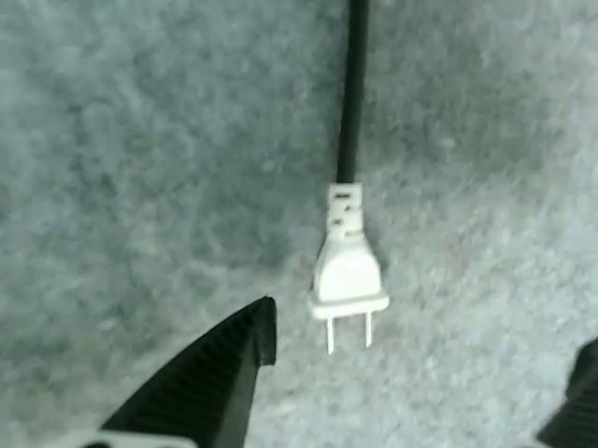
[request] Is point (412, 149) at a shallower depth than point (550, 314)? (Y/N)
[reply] Y.
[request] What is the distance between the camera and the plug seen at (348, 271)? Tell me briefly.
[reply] The plug seen at (348, 271) lies at roughly 133 millimeters from the camera.
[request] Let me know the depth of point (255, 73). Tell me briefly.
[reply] The camera sees point (255, 73) at a depth of 118 millimeters.
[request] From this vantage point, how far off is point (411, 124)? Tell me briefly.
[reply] In this image, the depth of point (411, 124) is roughly 132 millimeters.
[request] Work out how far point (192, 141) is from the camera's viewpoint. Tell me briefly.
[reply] Point (192, 141) lies at roughly 119 millimeters from the camera.
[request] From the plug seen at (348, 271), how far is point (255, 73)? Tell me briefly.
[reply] The plug seen at (348, 271) and point (255, 73) sit about 65 millimeters from each other.
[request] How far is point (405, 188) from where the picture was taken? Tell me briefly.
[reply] Point (405, 188) is at a depth of 137 millimeters.
